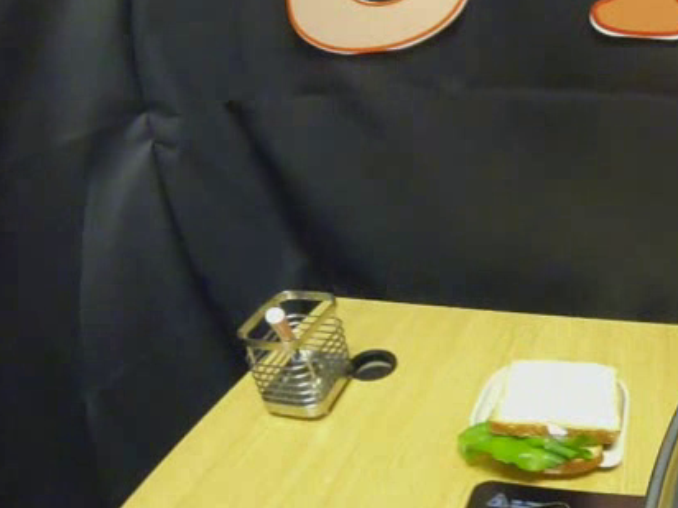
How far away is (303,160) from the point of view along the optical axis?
80.2cm

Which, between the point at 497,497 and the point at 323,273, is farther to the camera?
the point at 323,273

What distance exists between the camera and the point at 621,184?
577 mm

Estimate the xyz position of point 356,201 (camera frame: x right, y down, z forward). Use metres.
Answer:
(0.024, -0.088, 0.794)

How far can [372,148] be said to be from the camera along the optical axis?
734mm

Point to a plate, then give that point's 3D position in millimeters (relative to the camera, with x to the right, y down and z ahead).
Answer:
(617, 421), at (222, 160, 369)

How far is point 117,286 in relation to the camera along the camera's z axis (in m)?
0.77

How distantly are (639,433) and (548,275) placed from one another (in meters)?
0.33

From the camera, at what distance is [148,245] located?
2.616 feet

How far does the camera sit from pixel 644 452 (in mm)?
365

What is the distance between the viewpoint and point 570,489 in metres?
0.35

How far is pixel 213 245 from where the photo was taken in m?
0.86

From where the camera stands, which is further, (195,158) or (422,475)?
(195,158)

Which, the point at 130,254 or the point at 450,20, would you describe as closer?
the point at 450,20

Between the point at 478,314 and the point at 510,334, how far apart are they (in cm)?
7.2

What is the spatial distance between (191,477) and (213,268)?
1.469 feet

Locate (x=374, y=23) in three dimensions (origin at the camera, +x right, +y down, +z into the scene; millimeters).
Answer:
(17, -334, 632)

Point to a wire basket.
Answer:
(295, 352)

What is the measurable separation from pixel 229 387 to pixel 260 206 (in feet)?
1.12
